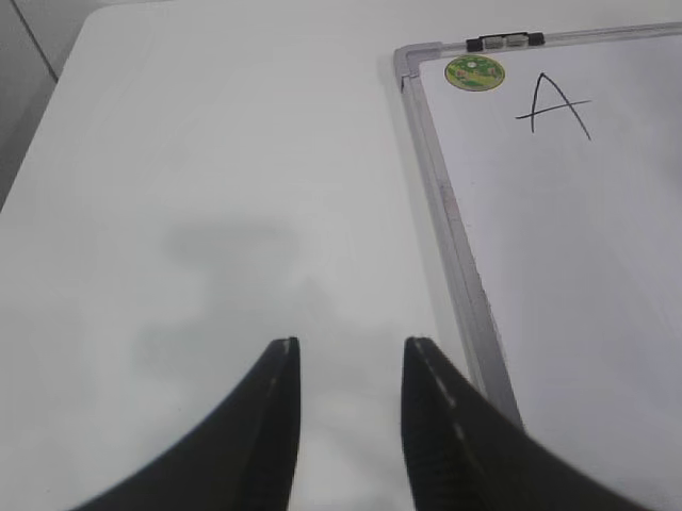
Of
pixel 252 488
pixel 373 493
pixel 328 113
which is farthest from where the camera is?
pixel 328 113

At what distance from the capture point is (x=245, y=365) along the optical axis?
341 mm

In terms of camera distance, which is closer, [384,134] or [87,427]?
[87,427]

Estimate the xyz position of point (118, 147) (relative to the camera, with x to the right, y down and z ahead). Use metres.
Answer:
(-0.205, -0.084, 0.487)

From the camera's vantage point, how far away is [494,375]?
12.77 inches

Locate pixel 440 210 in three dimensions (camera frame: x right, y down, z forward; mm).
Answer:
(78, -22, 412)

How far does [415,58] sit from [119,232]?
33.3 centimetres

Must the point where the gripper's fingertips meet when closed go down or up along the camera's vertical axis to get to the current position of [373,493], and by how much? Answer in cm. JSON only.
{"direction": "down", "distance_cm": 10.4}

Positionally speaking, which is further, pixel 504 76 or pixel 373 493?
pixel 504 76

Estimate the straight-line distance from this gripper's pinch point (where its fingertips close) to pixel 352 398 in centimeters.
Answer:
21.2

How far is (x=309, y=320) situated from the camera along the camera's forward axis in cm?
35.8

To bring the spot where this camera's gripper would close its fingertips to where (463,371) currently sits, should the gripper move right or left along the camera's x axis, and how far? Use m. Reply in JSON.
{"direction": "right", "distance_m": 0.074}

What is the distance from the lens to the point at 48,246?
16.37 inches

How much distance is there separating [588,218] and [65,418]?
38.4 centimetres

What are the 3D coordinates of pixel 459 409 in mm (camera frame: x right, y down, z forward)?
(19, 28, 86)

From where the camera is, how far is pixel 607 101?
1.571 feet

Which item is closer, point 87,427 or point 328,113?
point 87,427

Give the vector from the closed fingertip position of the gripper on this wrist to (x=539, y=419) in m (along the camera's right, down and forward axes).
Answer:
(0.112, 0.070, 0.186)

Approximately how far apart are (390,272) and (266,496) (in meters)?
0.30

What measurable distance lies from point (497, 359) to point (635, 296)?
0.11 meters

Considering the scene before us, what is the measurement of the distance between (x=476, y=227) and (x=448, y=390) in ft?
1.05

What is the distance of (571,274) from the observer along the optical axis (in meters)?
0.37

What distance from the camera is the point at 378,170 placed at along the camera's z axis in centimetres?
44.7

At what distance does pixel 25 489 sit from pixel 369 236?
10.54 inches

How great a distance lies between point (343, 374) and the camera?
0.33 m

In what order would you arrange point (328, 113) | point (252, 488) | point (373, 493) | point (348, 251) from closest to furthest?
point (252, 488)
point (373, 493)
point (348, 251)
point (328, 113)

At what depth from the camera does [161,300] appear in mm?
377
